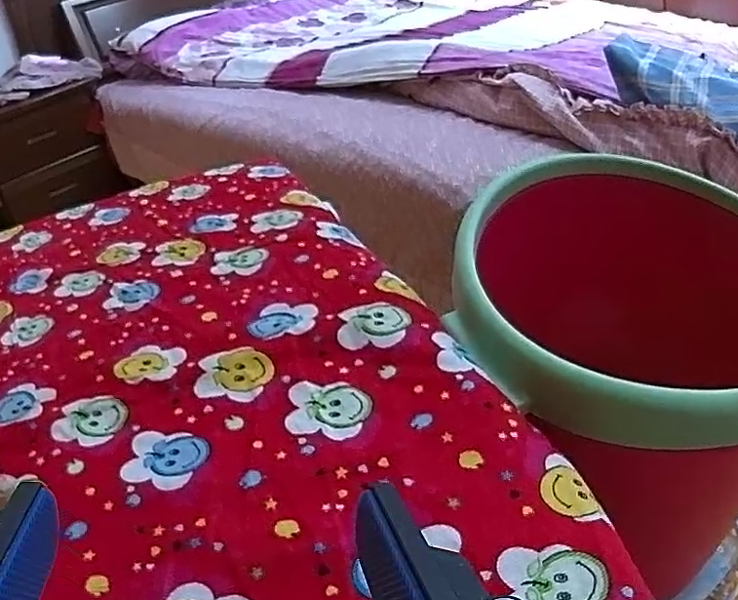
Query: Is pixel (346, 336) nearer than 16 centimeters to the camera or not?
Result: no
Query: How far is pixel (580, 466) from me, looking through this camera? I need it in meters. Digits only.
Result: 0.256
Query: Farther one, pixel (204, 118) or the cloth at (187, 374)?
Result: pixel (204, 118)
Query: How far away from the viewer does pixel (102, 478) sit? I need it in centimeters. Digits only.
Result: 22.9
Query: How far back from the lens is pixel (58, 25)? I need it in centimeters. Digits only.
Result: 180.4
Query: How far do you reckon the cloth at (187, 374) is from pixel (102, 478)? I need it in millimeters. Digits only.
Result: 71
